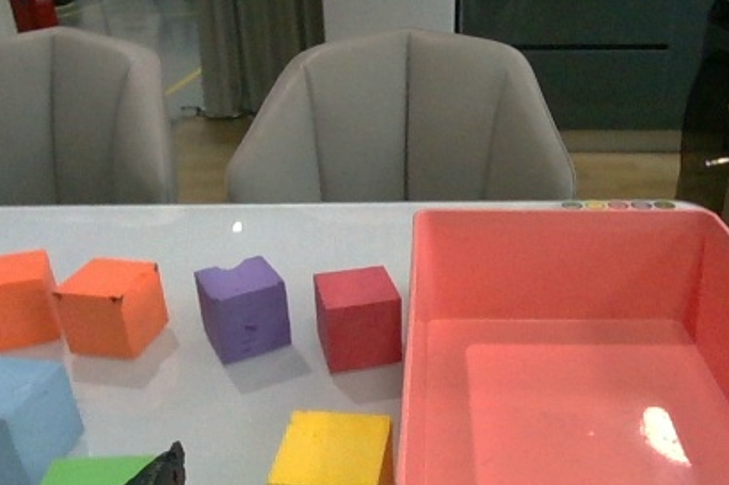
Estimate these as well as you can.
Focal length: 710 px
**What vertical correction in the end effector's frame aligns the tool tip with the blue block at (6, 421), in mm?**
Down by 206 millimeters.

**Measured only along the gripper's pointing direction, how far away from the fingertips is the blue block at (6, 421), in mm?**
255 millimeters.

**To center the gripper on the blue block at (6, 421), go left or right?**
Left.

